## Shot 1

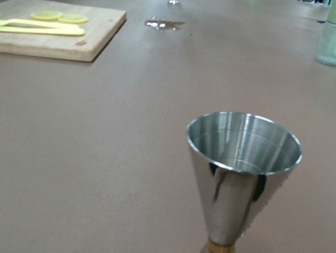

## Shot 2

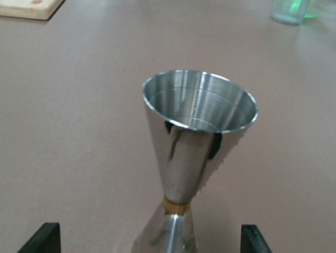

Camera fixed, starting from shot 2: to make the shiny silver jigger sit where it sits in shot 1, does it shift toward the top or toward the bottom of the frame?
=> toward the bottom
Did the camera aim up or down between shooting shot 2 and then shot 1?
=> up
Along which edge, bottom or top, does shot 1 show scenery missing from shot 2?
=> top
